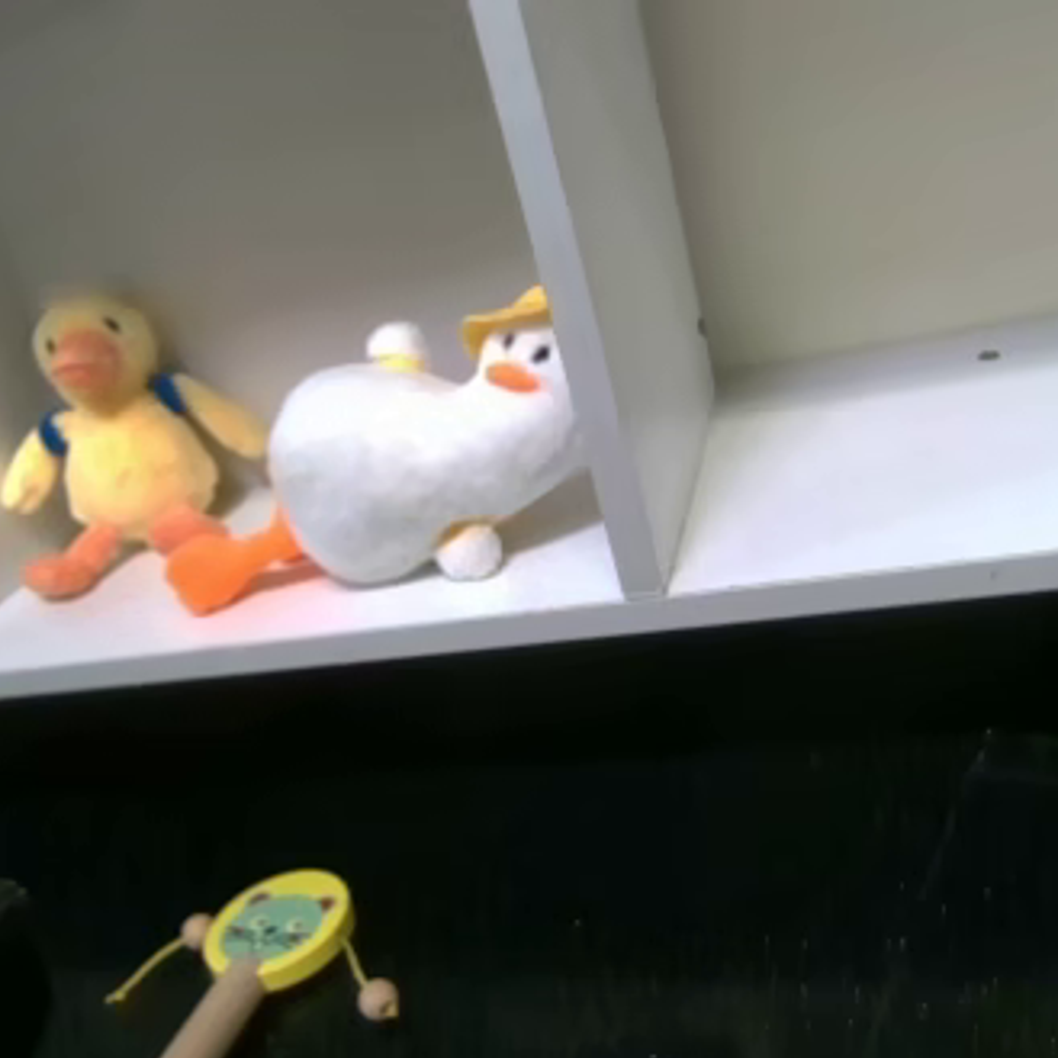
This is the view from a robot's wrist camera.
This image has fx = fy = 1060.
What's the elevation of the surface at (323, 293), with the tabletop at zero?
17 centimetres

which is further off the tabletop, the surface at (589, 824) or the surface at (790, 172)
The surface at (790, 172)

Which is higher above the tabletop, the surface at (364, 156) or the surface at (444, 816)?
The surface at (364, 156)

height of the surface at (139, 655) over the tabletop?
9 centimetres

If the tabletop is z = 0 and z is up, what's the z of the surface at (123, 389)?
16 centimetres

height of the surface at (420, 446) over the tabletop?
14 centimetres

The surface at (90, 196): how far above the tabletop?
24 centimetres

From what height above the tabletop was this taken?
24 centimetres

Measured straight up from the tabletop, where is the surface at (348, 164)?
22 centimetres

